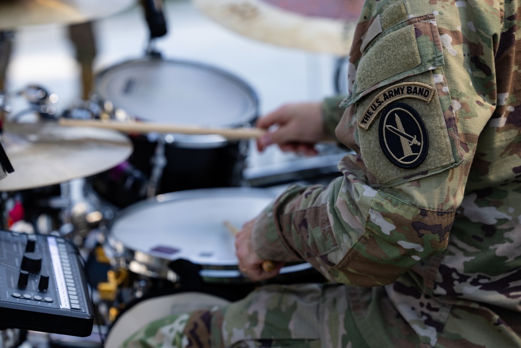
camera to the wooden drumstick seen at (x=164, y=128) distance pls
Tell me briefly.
Around 1.40 m.
